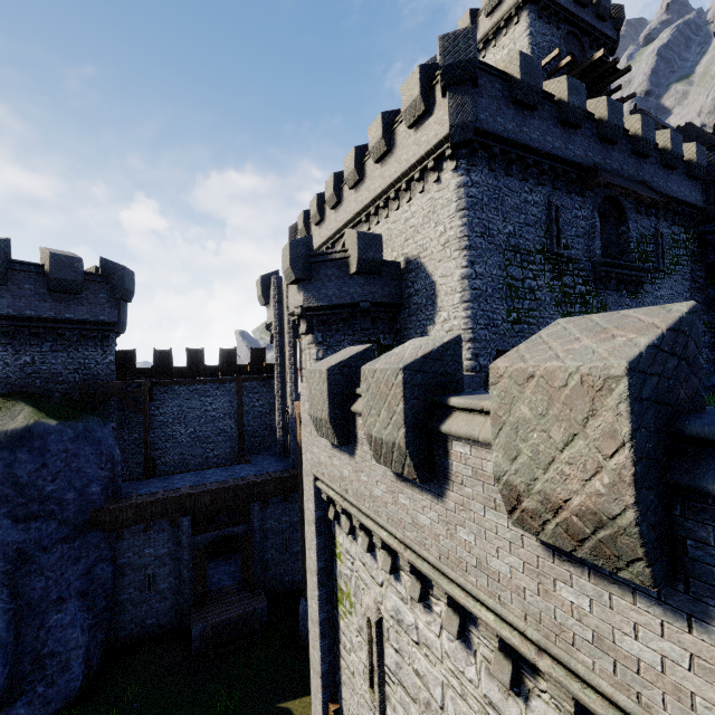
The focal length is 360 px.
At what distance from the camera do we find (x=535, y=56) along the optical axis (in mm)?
24672

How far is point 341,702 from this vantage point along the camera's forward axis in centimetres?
1042

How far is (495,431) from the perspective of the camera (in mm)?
3781

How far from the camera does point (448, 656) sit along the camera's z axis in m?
6.12

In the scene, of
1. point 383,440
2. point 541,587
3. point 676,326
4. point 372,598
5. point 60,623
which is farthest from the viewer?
point 60,623

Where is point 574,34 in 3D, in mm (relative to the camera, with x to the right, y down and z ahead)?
(16335, -24313, 26875)

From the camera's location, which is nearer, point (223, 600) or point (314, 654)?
point (314, 654)

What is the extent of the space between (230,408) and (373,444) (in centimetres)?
1961

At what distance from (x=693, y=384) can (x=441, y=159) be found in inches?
570

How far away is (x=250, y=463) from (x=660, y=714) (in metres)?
20.2

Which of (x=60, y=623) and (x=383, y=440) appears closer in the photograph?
(x=383, y=440)

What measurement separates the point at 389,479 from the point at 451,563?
6.01ft

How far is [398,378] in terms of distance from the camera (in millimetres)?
5414

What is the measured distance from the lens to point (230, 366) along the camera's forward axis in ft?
81.4

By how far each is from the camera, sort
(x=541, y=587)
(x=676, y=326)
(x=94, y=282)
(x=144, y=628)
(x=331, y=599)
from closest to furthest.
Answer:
(x=676, y=326) → (x=541, y=587) → (x=331, y=599) → (x=144, y=628) → (x=94, y=282)

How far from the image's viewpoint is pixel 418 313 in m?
16.6

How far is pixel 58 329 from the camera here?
17547 mm

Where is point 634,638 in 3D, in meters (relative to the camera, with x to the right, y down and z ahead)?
(2.43, 2.47, 3.14)

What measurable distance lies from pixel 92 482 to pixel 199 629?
759cm

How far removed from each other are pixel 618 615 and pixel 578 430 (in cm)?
182

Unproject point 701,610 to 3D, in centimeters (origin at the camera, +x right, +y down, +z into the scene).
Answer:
(262, 193, 272)

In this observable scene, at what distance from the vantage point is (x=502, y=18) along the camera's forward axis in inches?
1024

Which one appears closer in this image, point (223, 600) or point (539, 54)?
point (223, 600)
